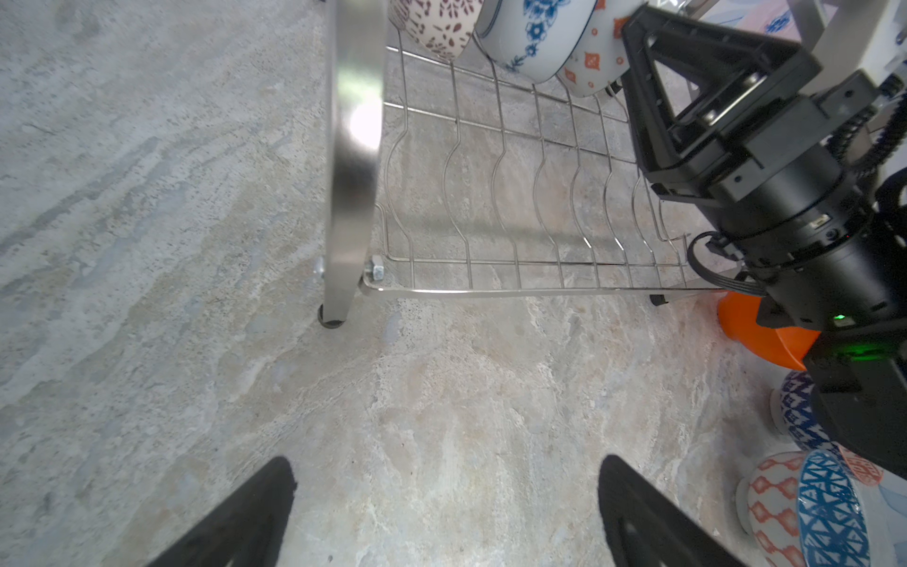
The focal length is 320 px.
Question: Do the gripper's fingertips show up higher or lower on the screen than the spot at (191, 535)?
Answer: higher

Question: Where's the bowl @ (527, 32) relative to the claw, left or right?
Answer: right

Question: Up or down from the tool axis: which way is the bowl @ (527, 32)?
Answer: up

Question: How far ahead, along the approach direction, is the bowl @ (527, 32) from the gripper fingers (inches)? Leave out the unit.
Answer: 6.1

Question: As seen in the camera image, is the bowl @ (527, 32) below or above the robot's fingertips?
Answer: above

